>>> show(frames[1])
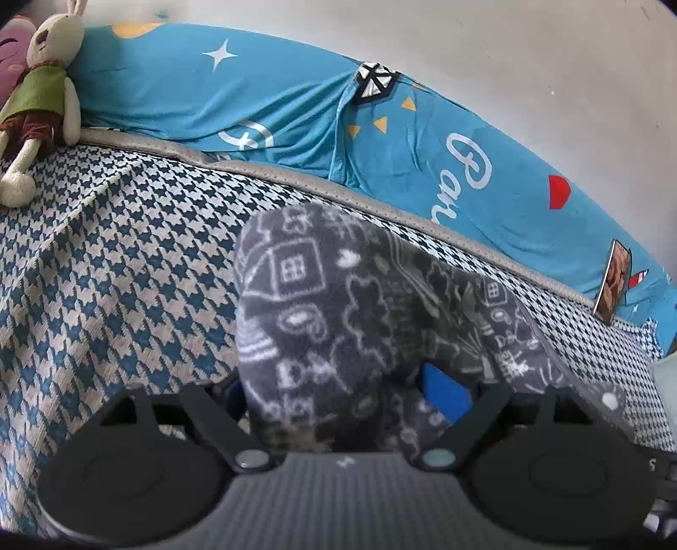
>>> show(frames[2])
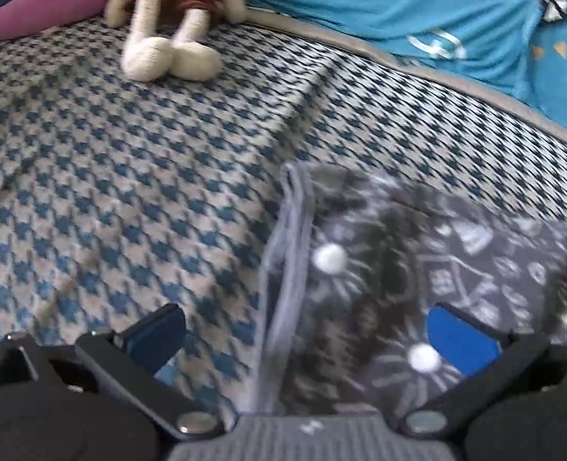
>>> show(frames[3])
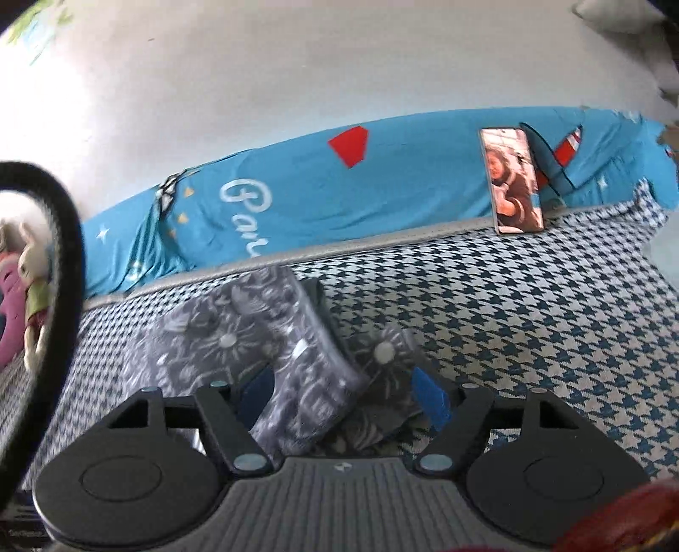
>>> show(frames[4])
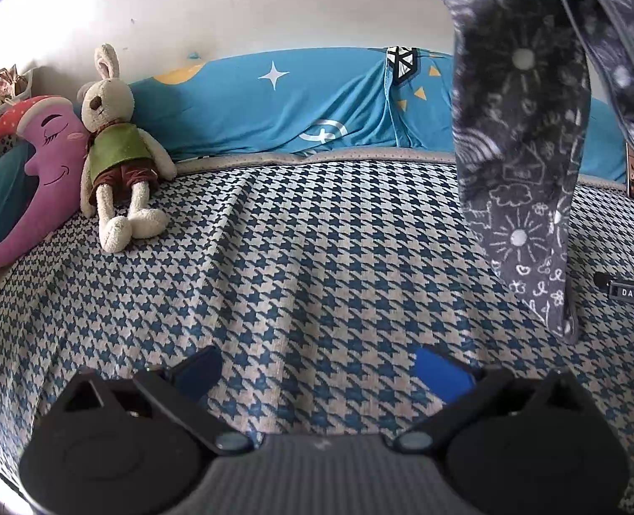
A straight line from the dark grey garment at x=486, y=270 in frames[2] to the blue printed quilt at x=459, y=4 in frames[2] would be thirty-five centimetres long.
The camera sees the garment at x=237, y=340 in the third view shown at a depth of twenty-seven centimetres.
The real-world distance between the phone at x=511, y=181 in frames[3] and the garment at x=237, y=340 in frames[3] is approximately forty-one centimetres.
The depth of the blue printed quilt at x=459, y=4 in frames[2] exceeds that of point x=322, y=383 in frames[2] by twenty-two centimetres.
